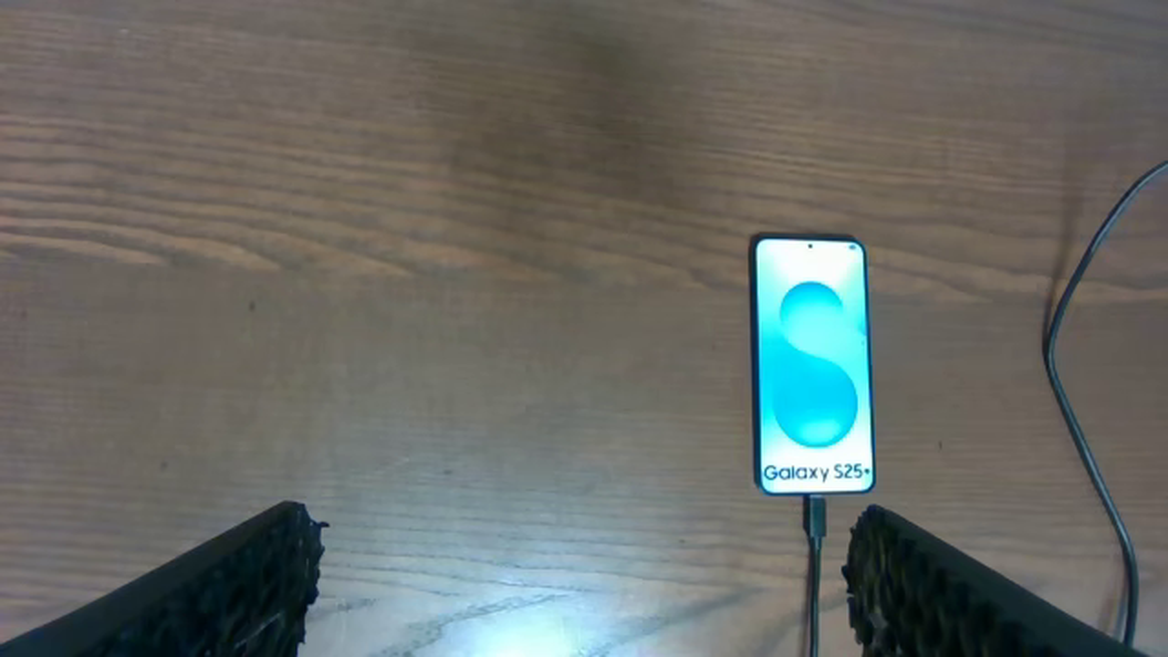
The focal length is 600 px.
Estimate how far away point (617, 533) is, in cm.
34.4
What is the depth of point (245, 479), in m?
0.320
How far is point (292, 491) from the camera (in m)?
0.323
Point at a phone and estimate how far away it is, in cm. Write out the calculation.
Pixel: (809, 267)
Endpoints: (805, 236), (816, 493)
Size in pixels = sqrt((816 - 805)**2 + (493 - 236)**2) = 257 px
Real size ~ 15.7 cm
Distance from the camera = focal length * real size / size in pixels = 600 * 15.7 / 257 = 36.7 cm
